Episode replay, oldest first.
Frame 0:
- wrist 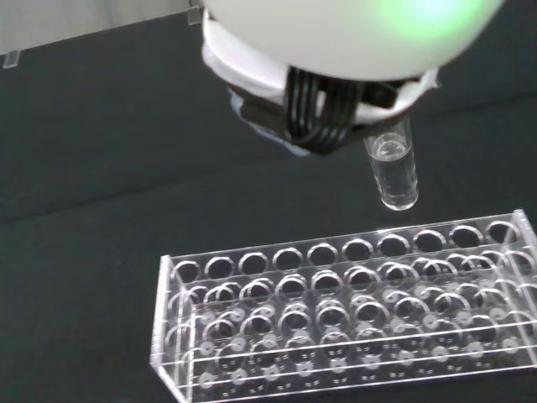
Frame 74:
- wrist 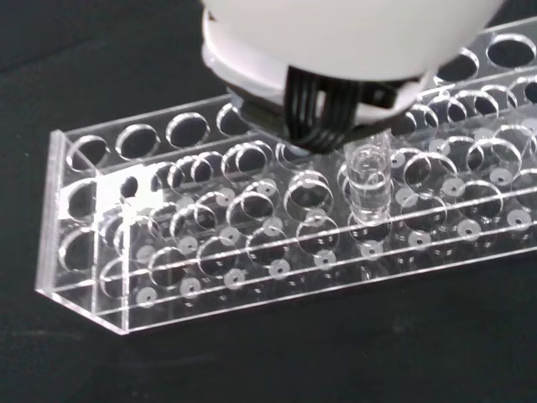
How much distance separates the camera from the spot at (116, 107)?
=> It's 13.5 inches away.
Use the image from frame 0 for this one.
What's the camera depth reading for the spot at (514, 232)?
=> Close to 14.5 inches.
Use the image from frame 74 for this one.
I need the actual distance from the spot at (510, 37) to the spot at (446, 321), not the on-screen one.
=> Estimated: 5.1 inches.
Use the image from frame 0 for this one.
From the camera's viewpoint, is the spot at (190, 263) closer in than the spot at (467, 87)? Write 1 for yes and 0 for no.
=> 1
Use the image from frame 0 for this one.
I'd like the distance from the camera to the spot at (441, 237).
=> The spot at (441, 237) sits about 16.2 inches away.
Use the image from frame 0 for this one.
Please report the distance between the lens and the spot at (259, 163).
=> Its depth is about 20.2 inches.
